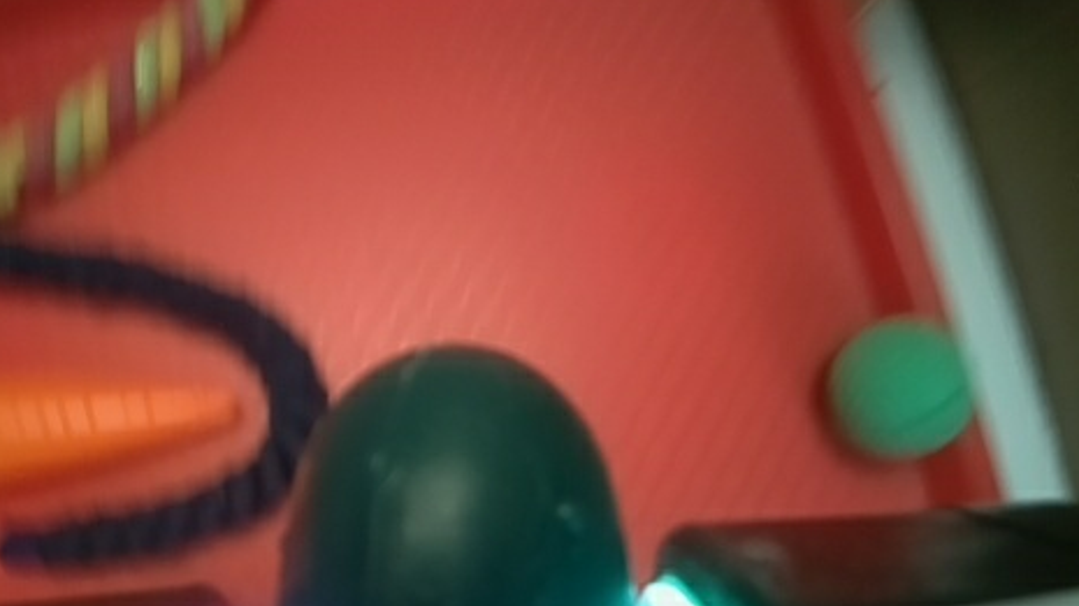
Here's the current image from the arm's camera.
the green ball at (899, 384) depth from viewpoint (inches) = 9
